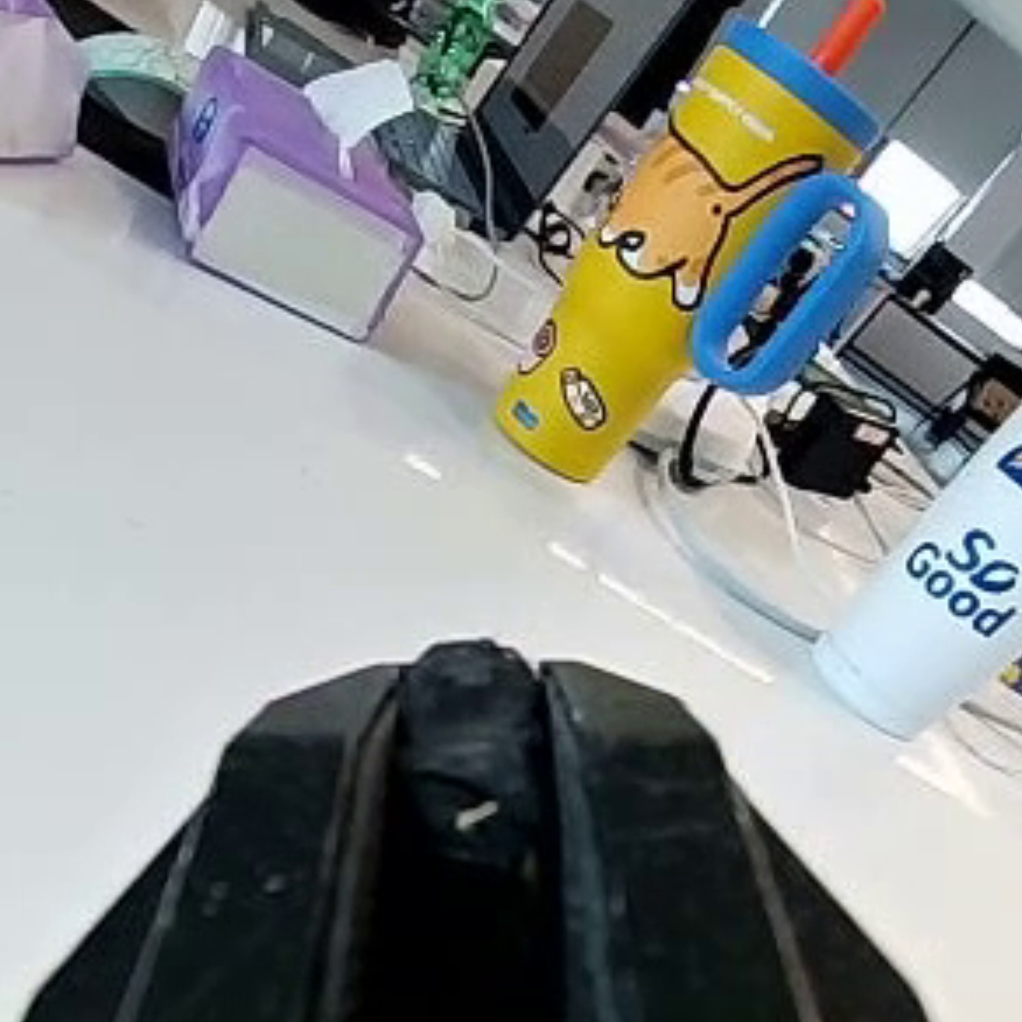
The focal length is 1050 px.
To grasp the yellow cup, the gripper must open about 0.12 m.
